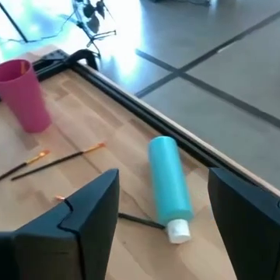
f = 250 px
Q1. how far ahead of the gripper tips is the teal bottle @ (169,183) along its axis
(Unit: cm) Roughly is fine.
A1. 21

Q2. up or down in the cam view to aim at the teal bottle @ (169,183)
A2. down

